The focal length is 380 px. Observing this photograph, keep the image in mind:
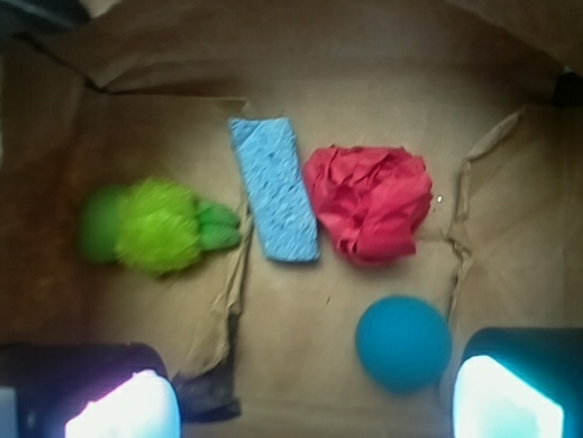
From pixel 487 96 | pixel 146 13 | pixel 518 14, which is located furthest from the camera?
pixel 487 96

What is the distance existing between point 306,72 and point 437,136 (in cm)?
7.3

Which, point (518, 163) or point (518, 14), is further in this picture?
point (518, 163)

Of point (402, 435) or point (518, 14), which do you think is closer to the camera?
point (518, 14)

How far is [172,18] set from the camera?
0.551 ft

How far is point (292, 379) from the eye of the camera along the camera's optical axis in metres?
0.181

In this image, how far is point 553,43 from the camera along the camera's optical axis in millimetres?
125

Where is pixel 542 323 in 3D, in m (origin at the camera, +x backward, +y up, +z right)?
(-0.170, -0.049, 0.119)

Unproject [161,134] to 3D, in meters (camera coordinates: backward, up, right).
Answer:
(-0.201, 0.045, -0.069)

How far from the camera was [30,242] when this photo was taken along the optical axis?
175mm

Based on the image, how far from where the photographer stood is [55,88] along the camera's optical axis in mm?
164

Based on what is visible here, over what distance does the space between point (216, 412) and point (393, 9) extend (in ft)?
0.679

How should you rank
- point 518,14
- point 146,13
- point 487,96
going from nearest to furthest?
point 518,14 < point 146,13 < point 487,96

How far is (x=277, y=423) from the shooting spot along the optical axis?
0.585 feet

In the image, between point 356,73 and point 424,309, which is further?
point 356,73

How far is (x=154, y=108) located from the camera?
20.2cm

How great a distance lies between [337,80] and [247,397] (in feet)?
0.543

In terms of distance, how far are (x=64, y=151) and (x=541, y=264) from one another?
240 millimetres

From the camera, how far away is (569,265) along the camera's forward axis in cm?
16.8

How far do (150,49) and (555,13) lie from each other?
17.2 cm

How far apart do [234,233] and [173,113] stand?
0.075m

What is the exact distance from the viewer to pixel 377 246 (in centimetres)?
14.2

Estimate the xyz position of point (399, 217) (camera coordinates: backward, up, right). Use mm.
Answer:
(-141, 1, 41)
